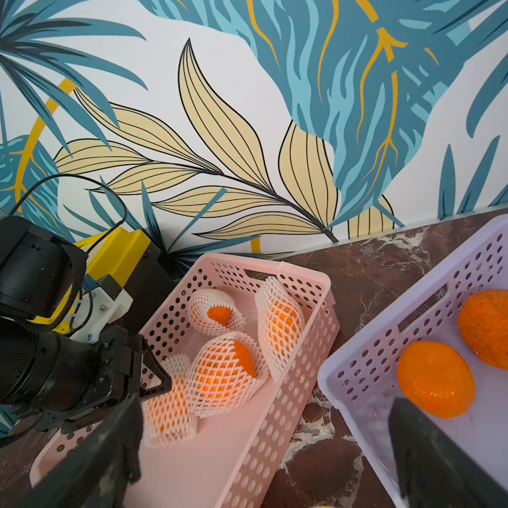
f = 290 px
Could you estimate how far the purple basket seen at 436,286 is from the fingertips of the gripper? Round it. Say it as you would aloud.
Twenty-five centimetres
